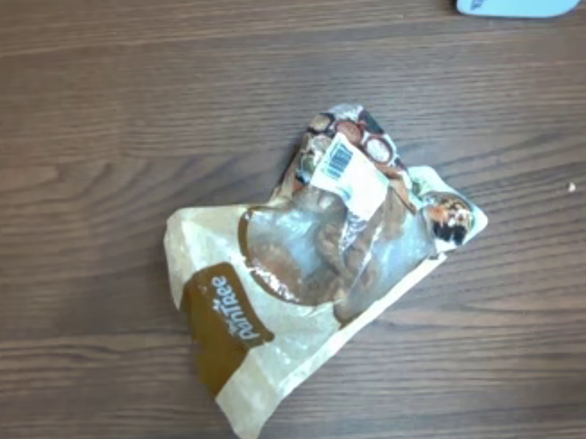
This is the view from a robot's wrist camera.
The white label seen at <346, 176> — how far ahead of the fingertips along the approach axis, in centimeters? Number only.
26.5
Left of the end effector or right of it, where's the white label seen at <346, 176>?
right
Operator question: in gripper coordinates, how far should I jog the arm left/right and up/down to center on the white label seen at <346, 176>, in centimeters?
right by 3.6, down by 10.1
